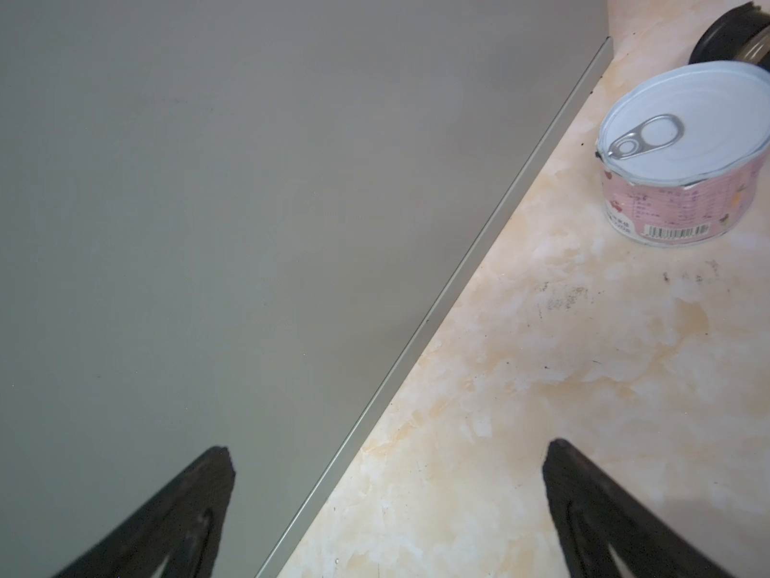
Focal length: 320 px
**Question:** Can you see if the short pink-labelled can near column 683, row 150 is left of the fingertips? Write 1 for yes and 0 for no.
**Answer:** 0

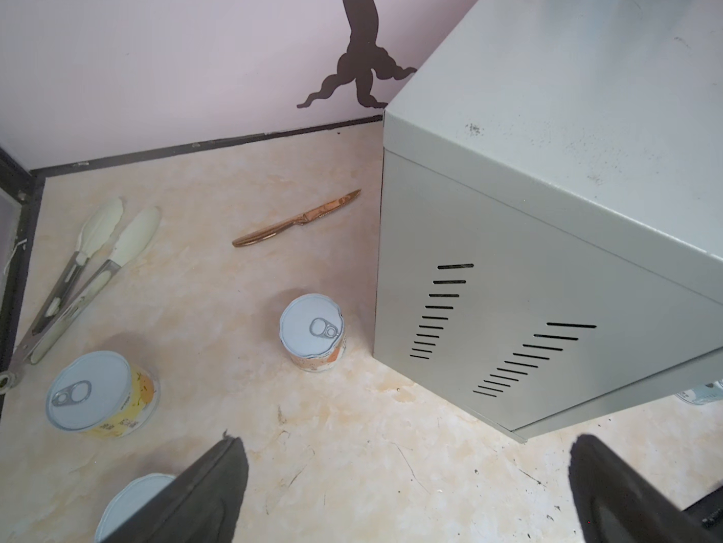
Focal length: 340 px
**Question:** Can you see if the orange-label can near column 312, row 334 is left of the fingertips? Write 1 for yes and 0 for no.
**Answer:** 1

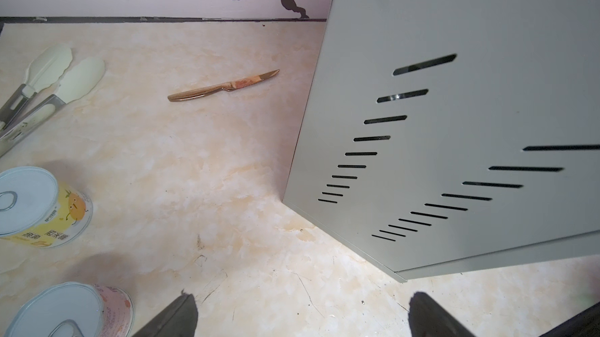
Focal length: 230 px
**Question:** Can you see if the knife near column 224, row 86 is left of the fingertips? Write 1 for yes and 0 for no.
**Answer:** 1

